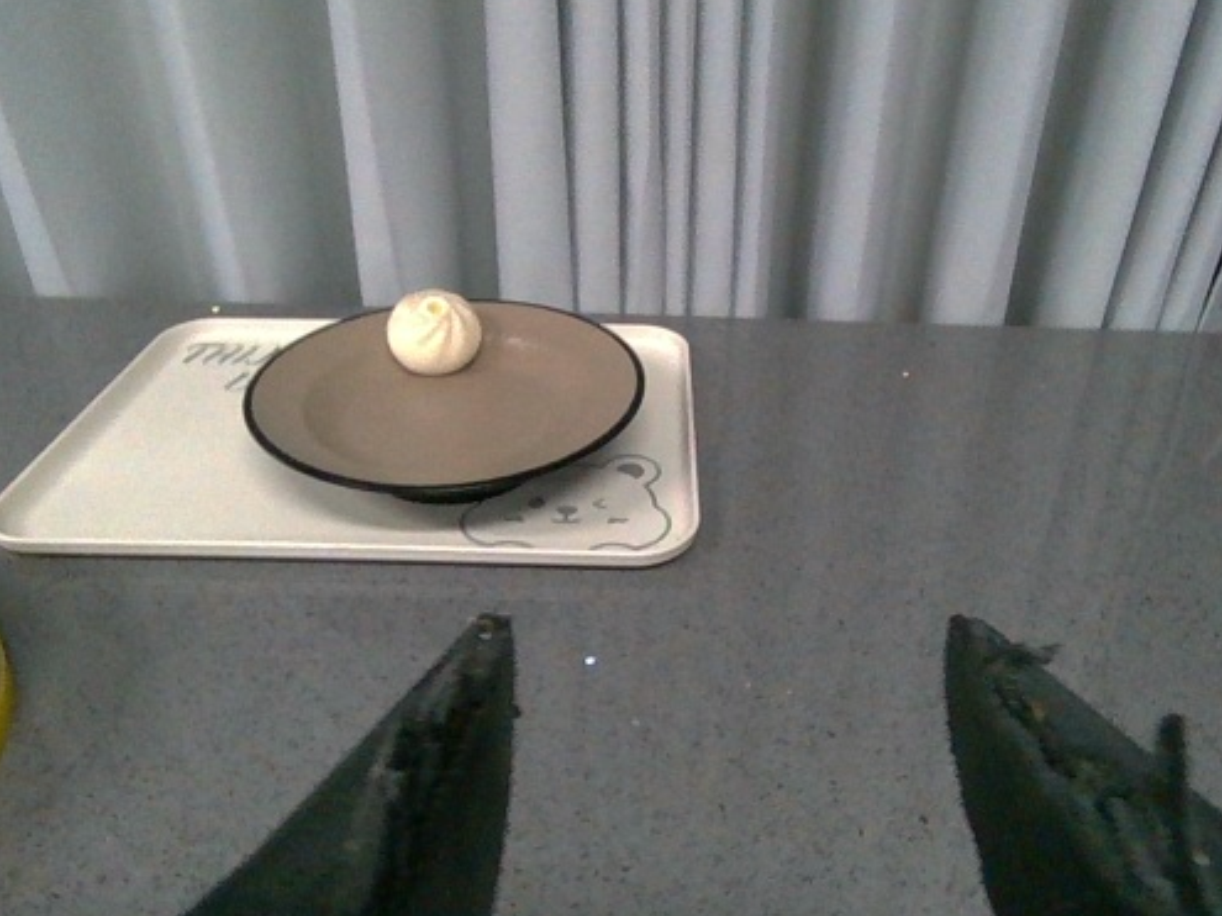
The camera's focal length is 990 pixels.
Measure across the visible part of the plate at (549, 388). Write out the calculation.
Real size ≈ 21.5 cm
Edges: (248, 419), (641, 387)
Size in the image = √((641 - 248)² + (419 - 387)²) = 394 px
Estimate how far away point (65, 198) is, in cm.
74.0
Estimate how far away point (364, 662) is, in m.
0.431
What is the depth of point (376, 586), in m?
0.479
